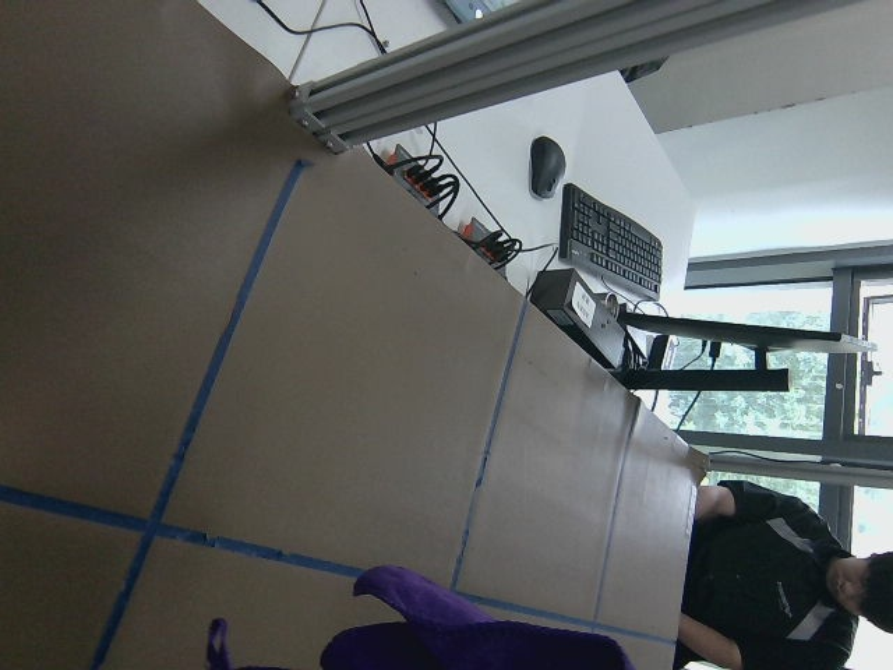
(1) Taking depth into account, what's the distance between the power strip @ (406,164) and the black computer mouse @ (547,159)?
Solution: 37.5 centimeters
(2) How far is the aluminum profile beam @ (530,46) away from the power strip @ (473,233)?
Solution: 49.4 centimeters
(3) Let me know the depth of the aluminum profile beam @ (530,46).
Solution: 44.7 centimeters
